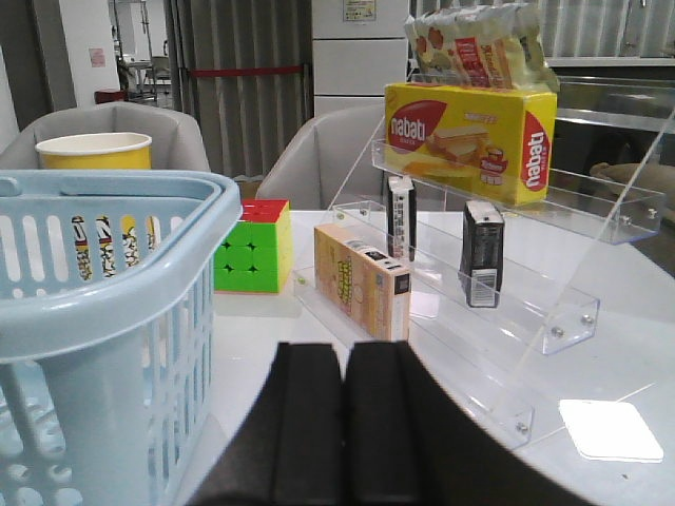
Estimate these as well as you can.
Ignoring horizontal offset, is the colour cube seen at (254, 258) down or up from the basket seen at (107, 352) in the frame? Answer: Up
Estimate the width of the yellow nabati box seen at (479, 141): is it below 20cm? Answer yes or no. Answer: Yes
As the camera sees it, how much left or right, up or down, and forward or back does the yellow nabati box seen at (479, 141) need to travel to get to the basket seen at (107, 352)? Answer: 22.1cm to the left, 13.3cm down and 24.0cm back
With respect to the camera, is the basket seen at (107, 352) moved farther or closer when it's brought to the colour cube seen at (254, 258)? Answer: Farther
For a robot that picked up the colour cube seen at (254, 258), which way would it carry it to reach the yellow nabati box seen at (479, 141), left or right in the frame? Answer: Right
